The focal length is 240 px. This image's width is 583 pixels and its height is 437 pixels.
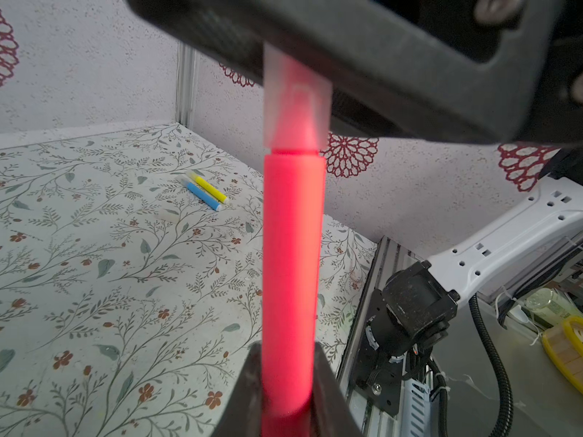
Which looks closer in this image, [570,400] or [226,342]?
[226,342]

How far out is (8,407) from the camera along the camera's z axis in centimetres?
22.6

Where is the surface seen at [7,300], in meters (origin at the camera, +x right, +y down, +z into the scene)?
(-0.339, 0.092, 0.286)

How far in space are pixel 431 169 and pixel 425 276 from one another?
323 millimetres

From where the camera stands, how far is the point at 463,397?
0.389 meters

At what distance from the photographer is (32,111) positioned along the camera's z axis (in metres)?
0.503

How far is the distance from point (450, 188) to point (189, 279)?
1.866 ft

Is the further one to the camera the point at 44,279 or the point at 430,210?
the point at 430,210

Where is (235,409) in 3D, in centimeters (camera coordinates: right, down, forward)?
(-1.4, 4.6, 6.3)

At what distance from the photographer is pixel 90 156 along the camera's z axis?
0.525 meters

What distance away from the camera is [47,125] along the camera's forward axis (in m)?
0.537

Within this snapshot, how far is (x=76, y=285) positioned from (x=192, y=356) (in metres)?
0.181

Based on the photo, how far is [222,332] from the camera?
344 mm

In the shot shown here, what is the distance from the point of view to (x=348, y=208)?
0.690 meters

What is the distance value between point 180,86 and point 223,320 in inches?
28.05

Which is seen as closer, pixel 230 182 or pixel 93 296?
pixel 93 296

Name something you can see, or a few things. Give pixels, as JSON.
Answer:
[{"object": "short translucent plastic cap", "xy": [296, 109]}]

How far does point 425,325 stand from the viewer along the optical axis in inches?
12.17
